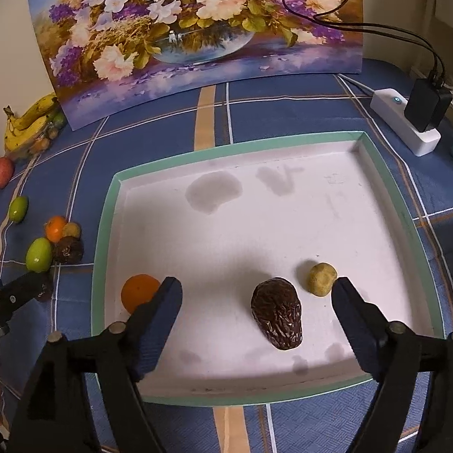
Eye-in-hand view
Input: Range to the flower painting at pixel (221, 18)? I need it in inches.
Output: It's about 10.4 inches away.
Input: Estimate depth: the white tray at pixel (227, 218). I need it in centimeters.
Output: Around 22.5 centimeters.
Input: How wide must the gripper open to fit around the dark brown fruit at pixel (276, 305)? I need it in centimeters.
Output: About 3.4 centimeters, judging by the image.
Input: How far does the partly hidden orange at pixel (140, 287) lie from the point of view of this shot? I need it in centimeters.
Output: Roughly 16.7 centimeters from the viewpoint.
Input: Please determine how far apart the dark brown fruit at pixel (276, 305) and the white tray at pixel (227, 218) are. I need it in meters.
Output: About 0.101 meters apart.
